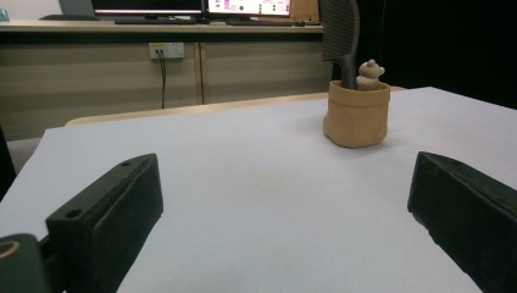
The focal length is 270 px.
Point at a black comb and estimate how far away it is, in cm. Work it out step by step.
Position in the image: (339, 33)
Endpoints: (323, 44), (357, 44)
Apparent span = 357 − 323 = 34 px
Physical span ≈ 4.6 cm
Depth = focal length × physical span / apparent span = 270 × 4.6 / 34 = 36.5 cm
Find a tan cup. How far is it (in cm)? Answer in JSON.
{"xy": [356, 115], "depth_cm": 32.7}
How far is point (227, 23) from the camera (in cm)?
158.1
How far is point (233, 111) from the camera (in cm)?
45.8
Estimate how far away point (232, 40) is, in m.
1.50
